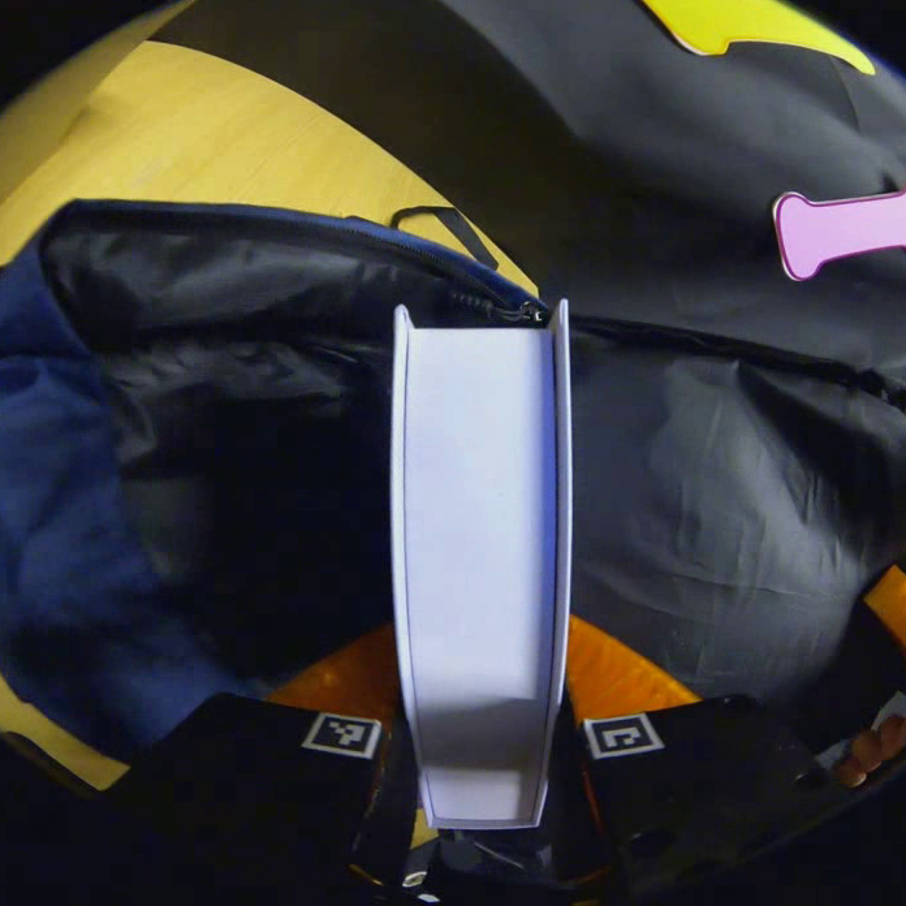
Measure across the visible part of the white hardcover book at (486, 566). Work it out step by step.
True span: about 4.2 cm
Edges: (392, 566), (570, 566)
Span in pixels = 570 - 392 = 178 px
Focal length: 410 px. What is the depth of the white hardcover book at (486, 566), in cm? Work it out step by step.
Depth = focal length * true span / span in pixels = 410 * 4.2 / 178 = 9.7 cm
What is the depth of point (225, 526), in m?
0.16
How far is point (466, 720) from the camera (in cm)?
8.5
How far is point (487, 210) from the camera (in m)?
0.44
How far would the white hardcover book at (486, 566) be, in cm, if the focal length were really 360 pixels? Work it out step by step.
Depth = focal length * true span / span in pixels = 360 * 4.2 / 178 = 8.5 cm
